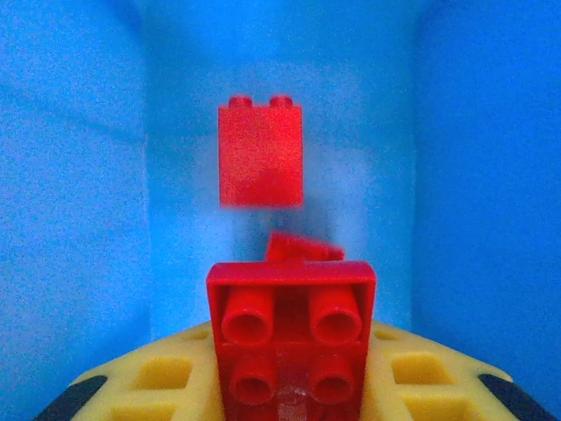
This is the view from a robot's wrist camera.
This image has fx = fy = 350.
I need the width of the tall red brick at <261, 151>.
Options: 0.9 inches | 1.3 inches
1.3 inches

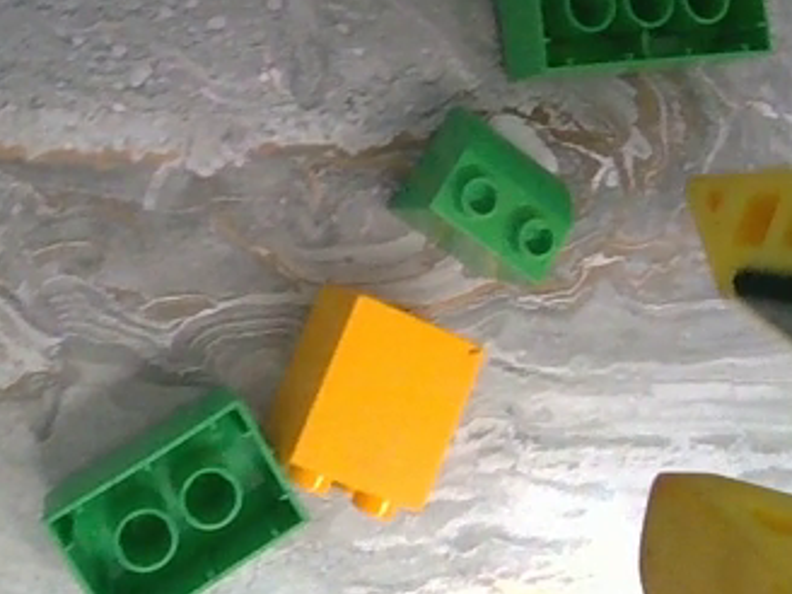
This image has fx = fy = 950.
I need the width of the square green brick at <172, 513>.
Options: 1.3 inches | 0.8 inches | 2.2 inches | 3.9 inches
1.3 inches

